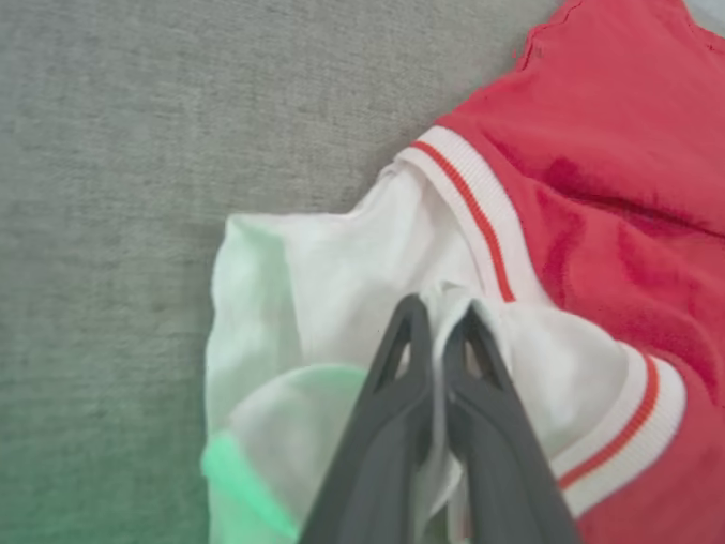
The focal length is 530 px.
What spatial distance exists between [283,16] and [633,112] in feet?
0.493

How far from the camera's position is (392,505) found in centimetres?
6.4

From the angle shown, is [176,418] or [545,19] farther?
[545,19]

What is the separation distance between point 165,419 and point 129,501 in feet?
0.050

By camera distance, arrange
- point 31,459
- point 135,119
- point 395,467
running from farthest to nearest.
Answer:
point 135,119, point 31,459, point 395,467

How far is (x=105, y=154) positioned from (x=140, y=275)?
2.9cm

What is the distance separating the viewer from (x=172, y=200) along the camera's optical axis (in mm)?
125

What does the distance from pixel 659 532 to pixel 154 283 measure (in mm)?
140

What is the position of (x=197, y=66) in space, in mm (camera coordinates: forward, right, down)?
(141, -42, -53)

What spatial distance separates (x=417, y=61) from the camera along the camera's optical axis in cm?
17.5

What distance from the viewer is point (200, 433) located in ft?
0.363

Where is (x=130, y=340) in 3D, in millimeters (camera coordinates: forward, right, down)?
(111, -45, 13)

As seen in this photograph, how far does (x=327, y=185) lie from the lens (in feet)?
0.463

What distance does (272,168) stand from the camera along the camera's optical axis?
0.137 metres

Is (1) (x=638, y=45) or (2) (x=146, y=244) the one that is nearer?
(2) (x=146, y=244)

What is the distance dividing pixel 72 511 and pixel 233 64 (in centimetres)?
10.9

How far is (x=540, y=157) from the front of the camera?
0.543 ft

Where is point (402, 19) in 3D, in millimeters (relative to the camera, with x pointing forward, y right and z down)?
(182, 14, -89)

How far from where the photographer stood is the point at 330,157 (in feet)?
0.476

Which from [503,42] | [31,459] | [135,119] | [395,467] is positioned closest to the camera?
[395,467]

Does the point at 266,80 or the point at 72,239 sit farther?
the point at 266,80

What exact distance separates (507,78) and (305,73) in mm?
74

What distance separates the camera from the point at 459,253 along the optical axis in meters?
0.134
